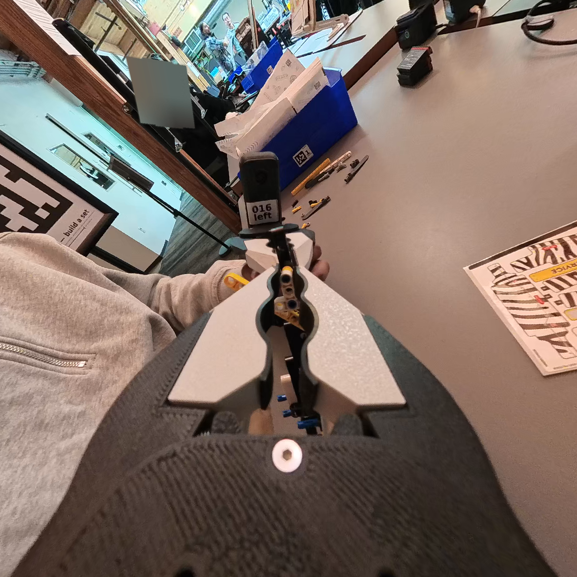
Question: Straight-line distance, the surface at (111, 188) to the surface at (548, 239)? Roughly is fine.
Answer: 5.2 meters

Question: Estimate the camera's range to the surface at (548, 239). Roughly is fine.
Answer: 0.2 meters

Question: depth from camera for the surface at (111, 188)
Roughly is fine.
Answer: 4.0 meters

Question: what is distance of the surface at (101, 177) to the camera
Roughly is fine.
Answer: 4.1 meters

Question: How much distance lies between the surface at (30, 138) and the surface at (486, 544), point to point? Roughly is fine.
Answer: 5.4 meters

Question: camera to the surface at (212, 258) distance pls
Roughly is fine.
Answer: 2.7 meters

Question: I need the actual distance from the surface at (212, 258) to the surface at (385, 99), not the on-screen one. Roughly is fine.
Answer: 2.4 meters

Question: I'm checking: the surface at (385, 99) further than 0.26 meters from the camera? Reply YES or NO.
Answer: YES

